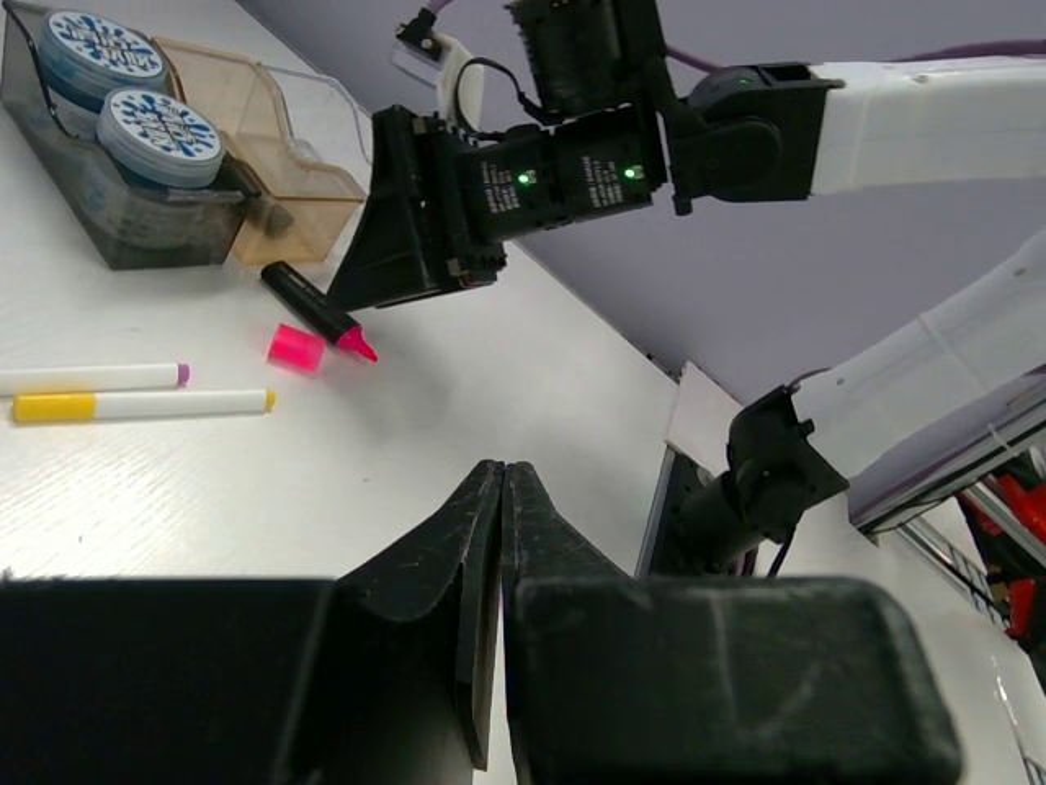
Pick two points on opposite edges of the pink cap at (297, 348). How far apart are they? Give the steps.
Physical size: about 3.1 cm
Endpoints: (272, 340), (321, 357)
Size in the image = sqrt((321 - 272)^2 + (357 - 340)^2) = 52 px
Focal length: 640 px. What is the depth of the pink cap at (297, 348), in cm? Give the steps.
Depth = focal length * physical size / size in the image = 640 * 3.1 / 52 = 38.2 cm
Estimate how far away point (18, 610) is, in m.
0.033
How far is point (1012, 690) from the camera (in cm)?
74.9
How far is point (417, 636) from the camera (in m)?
0.054
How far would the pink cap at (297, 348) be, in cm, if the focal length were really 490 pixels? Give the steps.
Depth = focal length * physical size / size in the image = 490 * 3.1 / 52 = 29.2 cm
